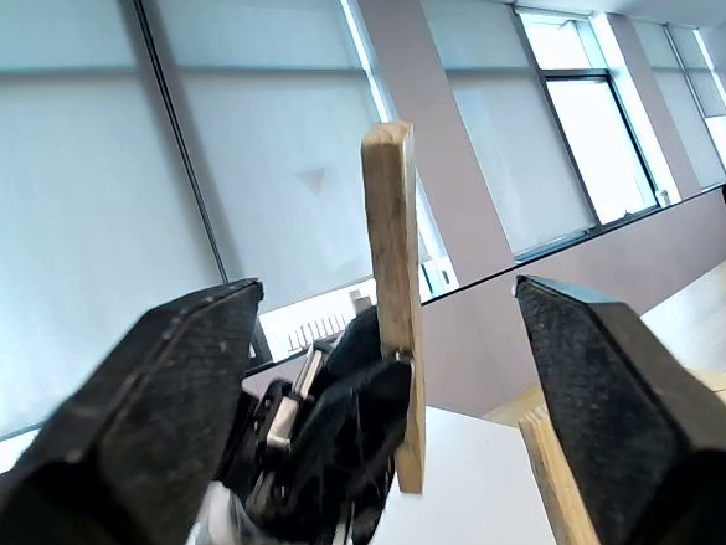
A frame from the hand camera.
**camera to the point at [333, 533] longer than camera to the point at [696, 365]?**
No

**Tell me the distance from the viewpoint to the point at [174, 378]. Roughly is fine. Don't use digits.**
Six centimetres

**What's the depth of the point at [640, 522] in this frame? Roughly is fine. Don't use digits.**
Six centimetres

